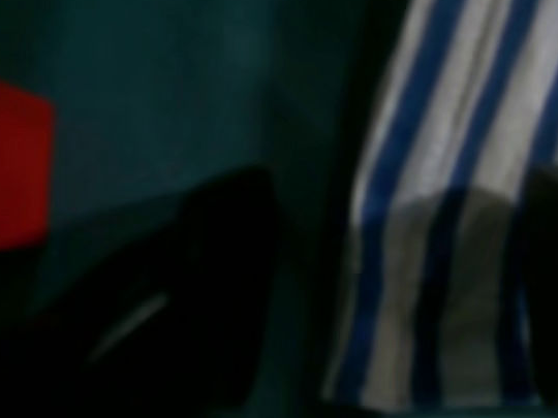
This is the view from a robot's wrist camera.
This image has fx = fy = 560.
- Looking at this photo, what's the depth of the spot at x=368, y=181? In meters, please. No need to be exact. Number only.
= 0.11
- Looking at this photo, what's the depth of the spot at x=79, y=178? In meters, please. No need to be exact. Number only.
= 0.13
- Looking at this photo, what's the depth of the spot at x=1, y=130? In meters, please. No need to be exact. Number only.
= 0.12
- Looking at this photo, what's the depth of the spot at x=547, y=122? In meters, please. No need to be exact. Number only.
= 0.11
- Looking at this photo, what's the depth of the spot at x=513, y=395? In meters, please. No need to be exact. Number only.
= 0.10
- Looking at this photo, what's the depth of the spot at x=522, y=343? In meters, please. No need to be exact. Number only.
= 0.11
